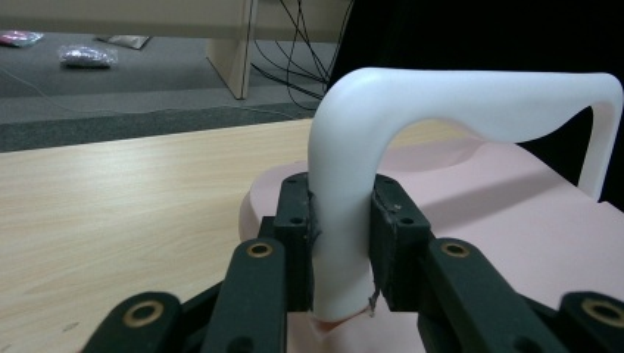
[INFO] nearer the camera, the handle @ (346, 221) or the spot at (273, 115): the handle @ (346, 221)
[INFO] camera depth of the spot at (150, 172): 33.2 cm
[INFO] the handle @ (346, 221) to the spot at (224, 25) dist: 152.7 cm
